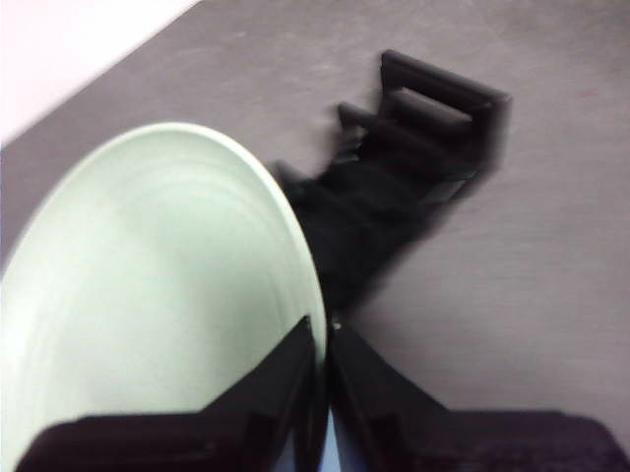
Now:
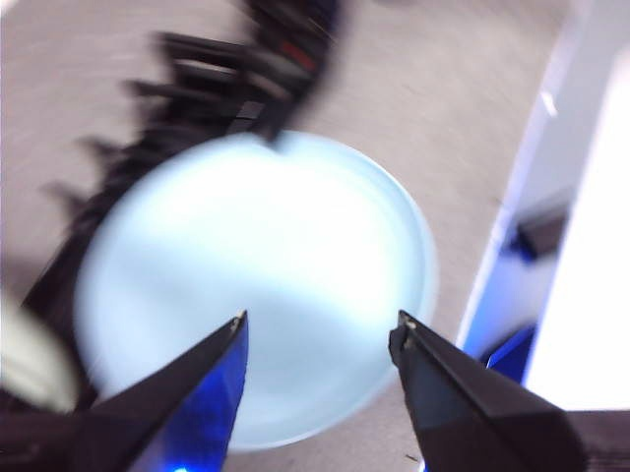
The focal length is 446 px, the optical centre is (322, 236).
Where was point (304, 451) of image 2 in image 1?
out of view
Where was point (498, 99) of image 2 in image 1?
out of view
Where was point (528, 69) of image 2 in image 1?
out of view
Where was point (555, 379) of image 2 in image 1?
out of view
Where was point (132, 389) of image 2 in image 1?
on the gripper
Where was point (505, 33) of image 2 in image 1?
out of view
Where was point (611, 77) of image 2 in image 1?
out of view
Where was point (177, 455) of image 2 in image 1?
on the gripper
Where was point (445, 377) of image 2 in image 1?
on the gripper
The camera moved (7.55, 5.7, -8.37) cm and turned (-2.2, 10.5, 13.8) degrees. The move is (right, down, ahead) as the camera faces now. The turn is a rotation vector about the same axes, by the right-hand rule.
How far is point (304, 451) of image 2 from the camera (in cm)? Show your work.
Match in image 1: out of view, so can't triangulate
Depth by eye ≈ 32.3 cm
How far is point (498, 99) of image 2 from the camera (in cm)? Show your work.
Match in image 1: out of view, so can't triangulate
Depth by eye ≈ 44.3 cm
